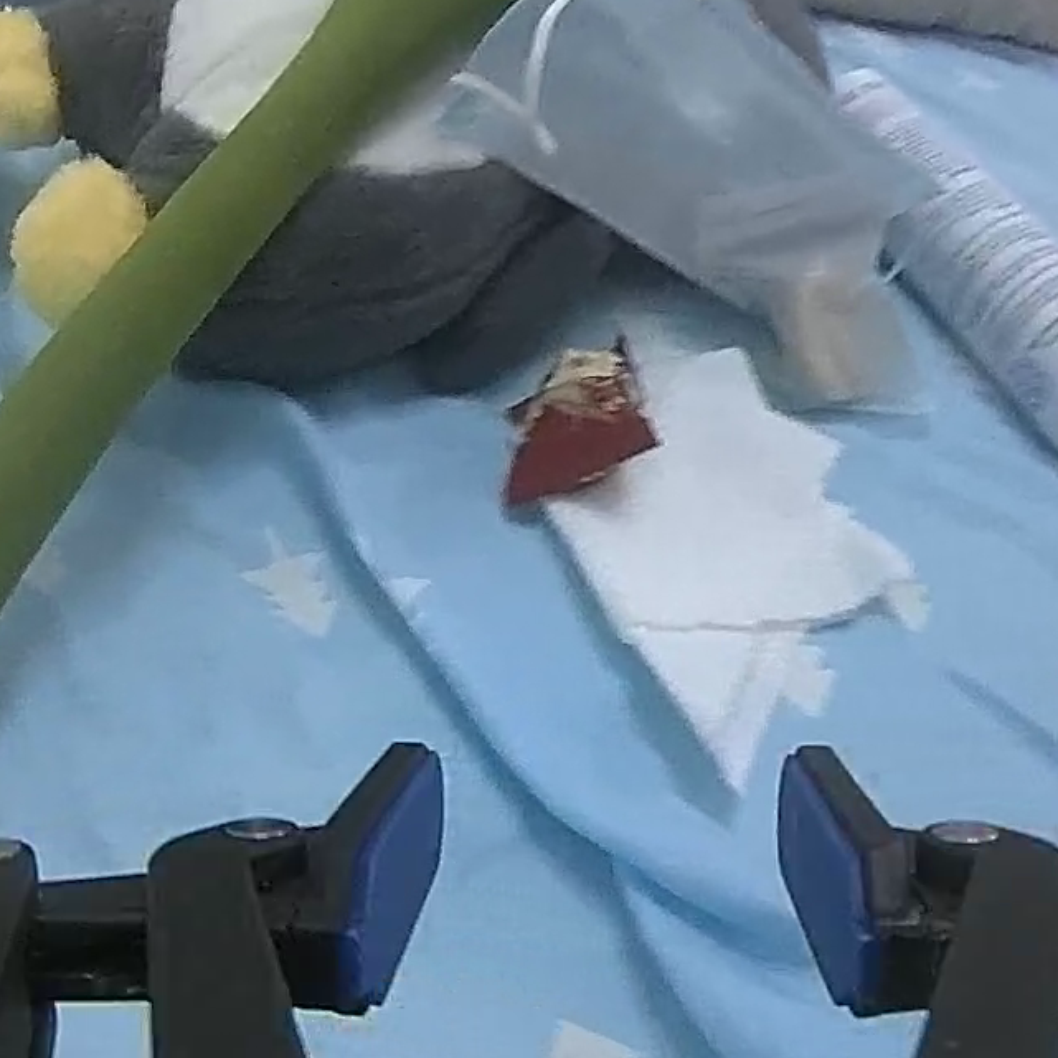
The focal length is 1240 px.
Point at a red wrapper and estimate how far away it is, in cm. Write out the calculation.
Pixel: (576, 446)
Edge pixels: (514, 442), (642, 399)
Apparent size = sqrt((642 - 514)^2 + (442 - 399)^2) = 135 px
True size: about 4.0 cm
Depth = focal length * true size / apparent size = 1240 * 4.0 / 135 = 36.7 cm
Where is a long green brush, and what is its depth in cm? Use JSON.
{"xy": [155, 311], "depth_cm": 29.7}
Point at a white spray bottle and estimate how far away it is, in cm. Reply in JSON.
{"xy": [1014, 294], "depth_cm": 45.8}
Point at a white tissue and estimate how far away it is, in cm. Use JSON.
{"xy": [725, 525], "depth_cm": 37.9}
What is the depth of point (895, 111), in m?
0.513
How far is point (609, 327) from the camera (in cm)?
44.4
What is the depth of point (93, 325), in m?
0.288
